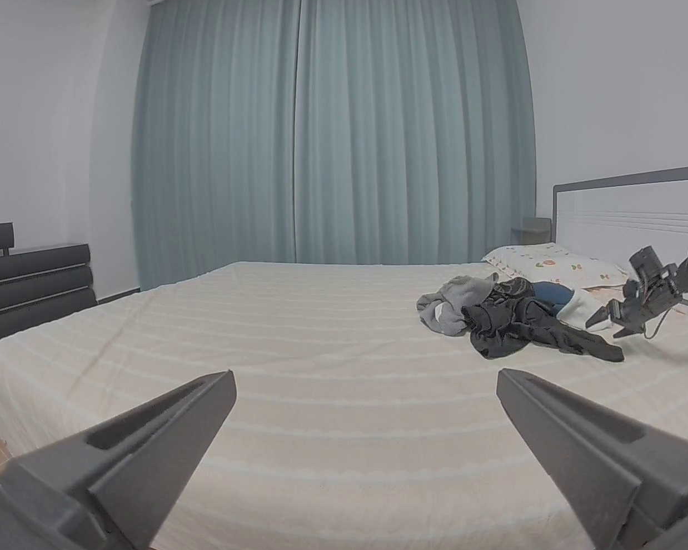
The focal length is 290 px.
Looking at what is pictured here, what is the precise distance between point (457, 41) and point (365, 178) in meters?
1.215

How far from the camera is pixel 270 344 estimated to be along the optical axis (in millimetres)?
673

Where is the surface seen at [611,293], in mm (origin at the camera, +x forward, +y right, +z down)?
(803, 970, 101)

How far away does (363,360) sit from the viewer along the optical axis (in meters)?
0.596

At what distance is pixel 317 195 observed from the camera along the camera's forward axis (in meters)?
1.911

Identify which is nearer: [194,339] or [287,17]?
[194,339]

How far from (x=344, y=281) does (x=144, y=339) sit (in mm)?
817

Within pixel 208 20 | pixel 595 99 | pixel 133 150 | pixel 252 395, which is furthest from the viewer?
pixel 133 150

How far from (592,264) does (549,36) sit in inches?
55.92

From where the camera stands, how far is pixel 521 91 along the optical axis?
1.524 meters

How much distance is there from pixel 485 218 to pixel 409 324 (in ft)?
4.627

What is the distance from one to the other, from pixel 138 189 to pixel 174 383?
2.490 metres

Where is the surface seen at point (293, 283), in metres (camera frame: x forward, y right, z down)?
(1.254, -0.222, 0.039)

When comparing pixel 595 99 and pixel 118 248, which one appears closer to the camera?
pixel 595 99

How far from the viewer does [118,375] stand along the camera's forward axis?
49.3 centimetres

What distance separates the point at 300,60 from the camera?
1.715 meters

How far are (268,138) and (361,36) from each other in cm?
100.3

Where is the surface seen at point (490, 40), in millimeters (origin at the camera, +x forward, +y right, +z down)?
(1467, 1037, -1643)

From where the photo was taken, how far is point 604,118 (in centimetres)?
86.3

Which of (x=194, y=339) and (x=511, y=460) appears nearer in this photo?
(x=511, y=460)

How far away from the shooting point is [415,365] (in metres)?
0.562

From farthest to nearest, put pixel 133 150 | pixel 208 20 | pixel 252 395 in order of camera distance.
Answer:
pixel 133 150 > pixel 208 20 > pixel 252 395

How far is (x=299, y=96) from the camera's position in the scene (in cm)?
177.7
